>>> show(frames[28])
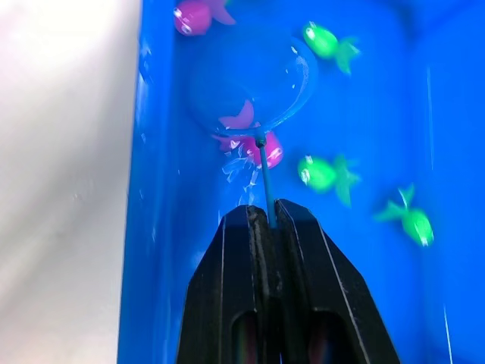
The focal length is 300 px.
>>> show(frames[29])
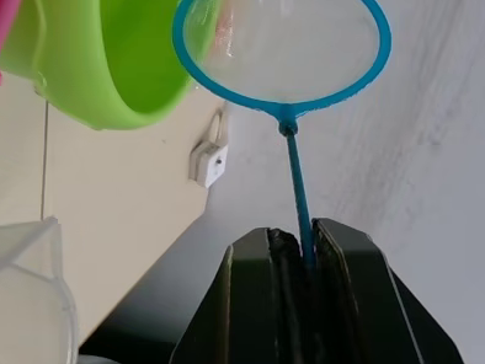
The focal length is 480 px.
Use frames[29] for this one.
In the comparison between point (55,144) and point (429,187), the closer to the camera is point (55,144).
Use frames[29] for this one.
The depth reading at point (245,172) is 66.5 cm.
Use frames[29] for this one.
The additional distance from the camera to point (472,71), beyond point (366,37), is 37.7 cm.
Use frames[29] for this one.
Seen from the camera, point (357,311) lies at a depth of 6.3 cm.
